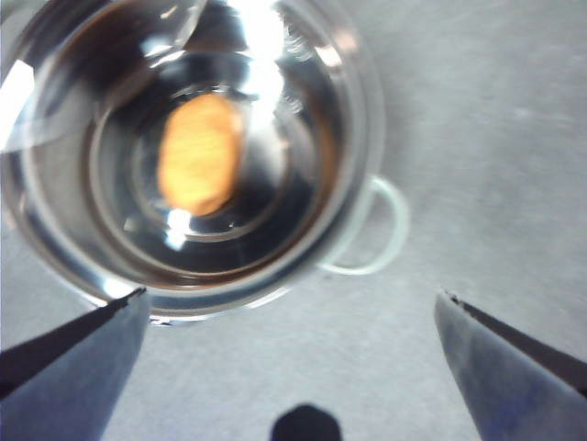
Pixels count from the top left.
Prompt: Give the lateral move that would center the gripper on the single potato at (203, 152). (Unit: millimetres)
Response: 67 millimetres to the left, more or less.

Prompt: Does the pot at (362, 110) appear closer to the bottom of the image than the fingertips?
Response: No.

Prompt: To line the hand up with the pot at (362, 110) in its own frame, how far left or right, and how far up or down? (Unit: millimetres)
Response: Move the gripper 42 millimetres to the right and 40 millimetres up.

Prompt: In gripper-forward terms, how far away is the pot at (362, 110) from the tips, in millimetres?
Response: It's 169 millimetres.

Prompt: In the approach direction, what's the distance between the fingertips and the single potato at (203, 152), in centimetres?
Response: Close to 17 centimetres.

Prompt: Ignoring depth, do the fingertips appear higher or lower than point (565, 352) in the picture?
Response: In the picture, the fingertips appear higher than point (565, 352).

